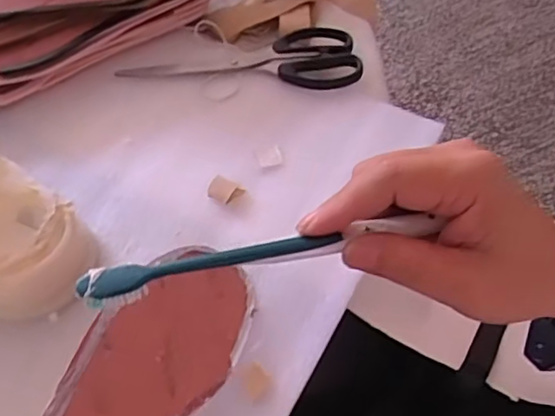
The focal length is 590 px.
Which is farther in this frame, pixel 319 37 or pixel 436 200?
pixel 319 37

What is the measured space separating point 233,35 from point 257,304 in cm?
26.2

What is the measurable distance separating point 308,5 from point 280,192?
8.44 inches

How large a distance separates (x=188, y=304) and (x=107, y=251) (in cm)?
8.1

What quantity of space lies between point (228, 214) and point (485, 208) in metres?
0.195

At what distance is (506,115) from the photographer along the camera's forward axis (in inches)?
55.99

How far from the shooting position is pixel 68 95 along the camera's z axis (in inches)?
18.96

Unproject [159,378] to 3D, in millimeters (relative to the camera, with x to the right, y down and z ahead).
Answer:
(-60, 86, 300)

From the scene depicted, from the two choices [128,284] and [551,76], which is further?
[551,76]

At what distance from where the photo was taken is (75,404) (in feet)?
0.865

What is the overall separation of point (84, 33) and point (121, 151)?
107 mm

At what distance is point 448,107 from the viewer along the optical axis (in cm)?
143.5

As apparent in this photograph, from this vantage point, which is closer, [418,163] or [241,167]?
[418,163]

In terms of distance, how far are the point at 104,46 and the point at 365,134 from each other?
22.3 centimetres

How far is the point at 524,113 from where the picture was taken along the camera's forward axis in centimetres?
142.5

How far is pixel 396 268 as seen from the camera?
277 millimetres

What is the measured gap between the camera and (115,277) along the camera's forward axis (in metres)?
0.264

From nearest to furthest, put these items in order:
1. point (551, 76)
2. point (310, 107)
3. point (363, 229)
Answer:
1. point (363, 229)
2. point (310, 107)
3. point (551, 76)

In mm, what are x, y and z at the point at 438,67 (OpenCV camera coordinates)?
(409, -358, 1513)

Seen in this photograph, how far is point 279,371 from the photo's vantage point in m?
0.352

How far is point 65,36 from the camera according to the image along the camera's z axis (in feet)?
1.534

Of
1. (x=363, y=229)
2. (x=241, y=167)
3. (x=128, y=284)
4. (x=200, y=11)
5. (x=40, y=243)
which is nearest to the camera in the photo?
(x=128, y=284)

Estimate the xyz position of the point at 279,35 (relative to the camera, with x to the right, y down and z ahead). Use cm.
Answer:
(0.2, -15.5, 53.0)
